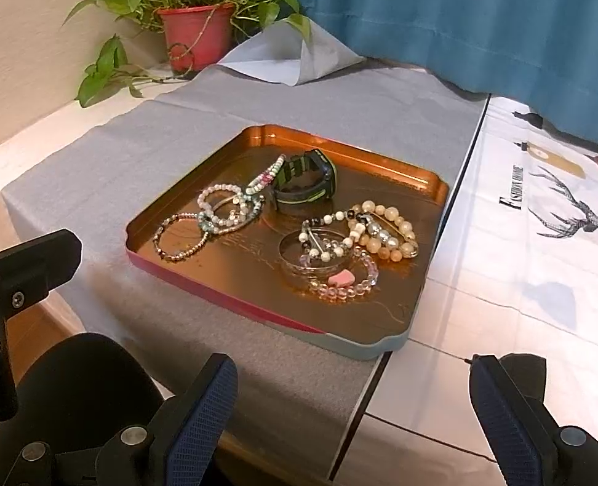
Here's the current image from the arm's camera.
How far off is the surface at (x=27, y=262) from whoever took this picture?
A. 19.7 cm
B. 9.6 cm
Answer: B
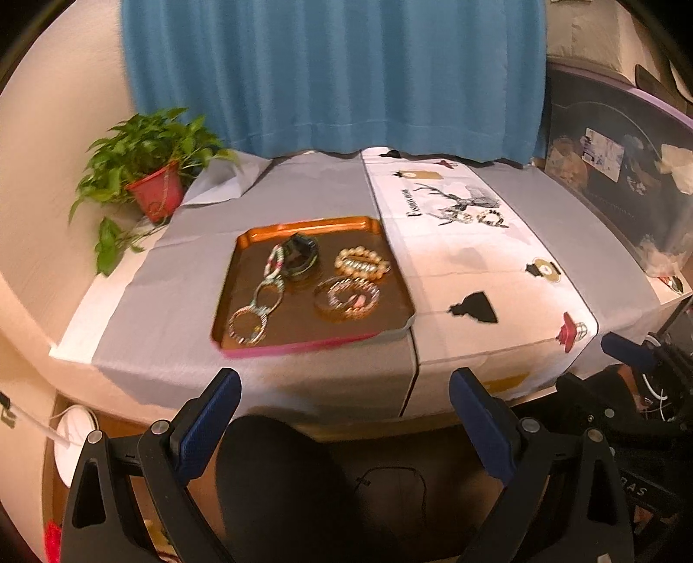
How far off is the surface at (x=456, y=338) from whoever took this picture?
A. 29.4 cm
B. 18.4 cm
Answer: A
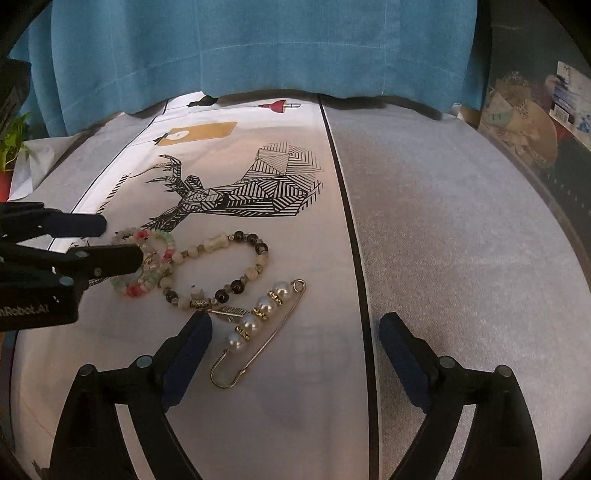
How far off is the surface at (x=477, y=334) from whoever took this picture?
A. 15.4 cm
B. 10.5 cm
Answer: B
